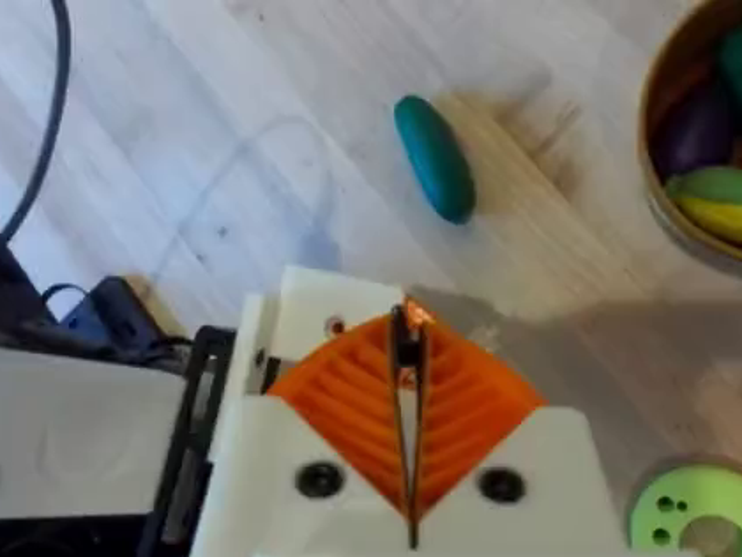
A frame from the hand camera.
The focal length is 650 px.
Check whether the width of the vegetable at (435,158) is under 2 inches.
Yes.
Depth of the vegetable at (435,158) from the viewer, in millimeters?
Approx. 402 millimeters.
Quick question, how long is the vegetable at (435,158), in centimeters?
Approx. 9.0 centimeters.
